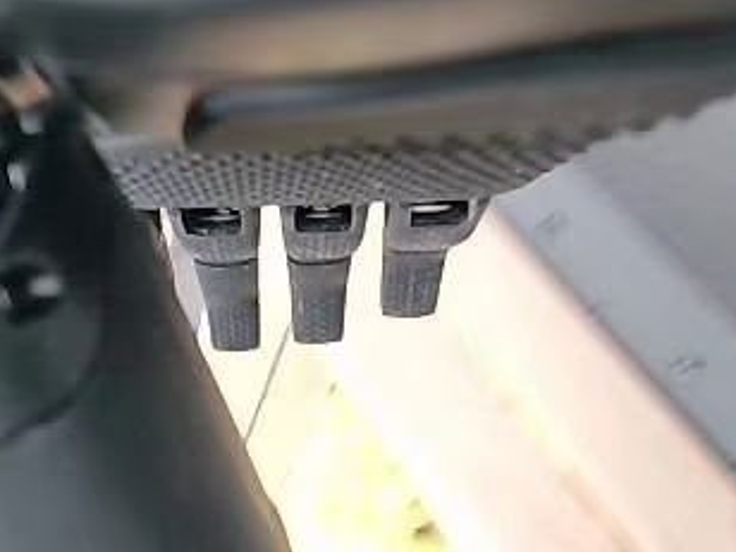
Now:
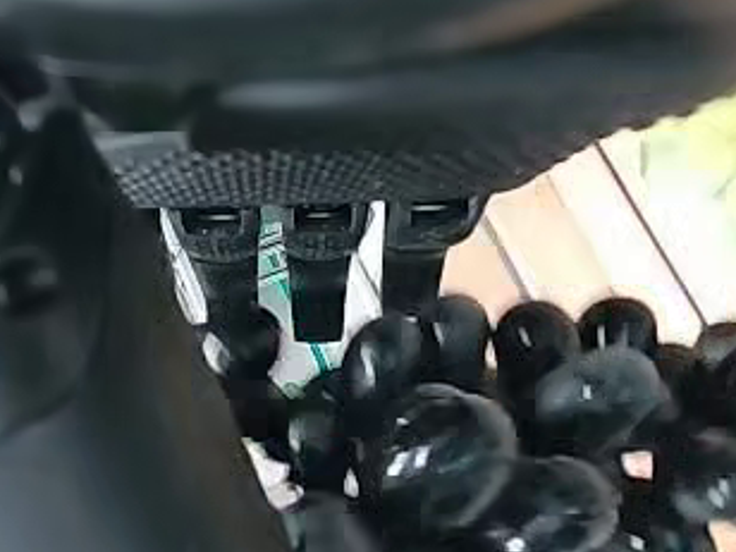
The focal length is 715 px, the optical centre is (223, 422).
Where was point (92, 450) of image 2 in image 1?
on the gripper
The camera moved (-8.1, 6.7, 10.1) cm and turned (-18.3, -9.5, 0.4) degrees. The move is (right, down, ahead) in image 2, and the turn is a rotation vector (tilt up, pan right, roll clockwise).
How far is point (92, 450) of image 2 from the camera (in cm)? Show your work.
Same point in image 1: it moves with the camera, so can't triangulate
Depth by eye ≈ 6.2 cm
